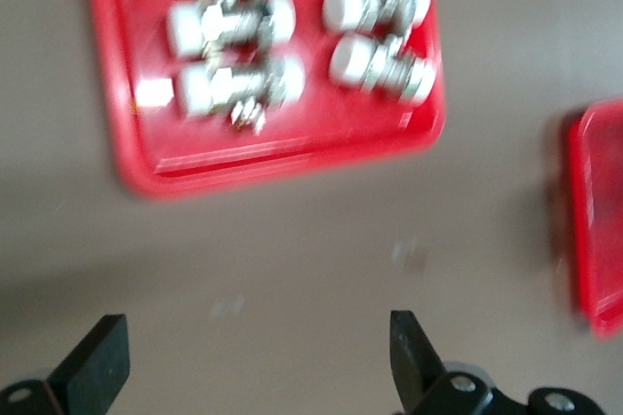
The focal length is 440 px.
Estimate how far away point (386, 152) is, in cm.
46.6
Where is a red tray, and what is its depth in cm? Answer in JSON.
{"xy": [609, 136], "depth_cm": 64.8}
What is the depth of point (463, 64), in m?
0.533
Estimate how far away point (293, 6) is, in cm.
43.3
